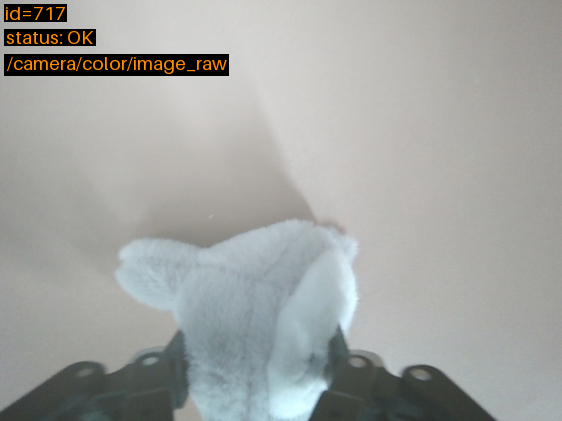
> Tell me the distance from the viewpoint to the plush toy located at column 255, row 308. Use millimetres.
133 mm.
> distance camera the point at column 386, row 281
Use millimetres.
199 mm.
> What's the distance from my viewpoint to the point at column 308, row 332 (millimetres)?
131 mm.
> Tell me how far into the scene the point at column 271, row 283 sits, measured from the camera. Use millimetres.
138 mm.
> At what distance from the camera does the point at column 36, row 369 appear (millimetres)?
160 mm.
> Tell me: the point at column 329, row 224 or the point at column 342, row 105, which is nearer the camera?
The point at column 342, row 105.
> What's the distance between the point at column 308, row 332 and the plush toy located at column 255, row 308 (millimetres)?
23 mm.
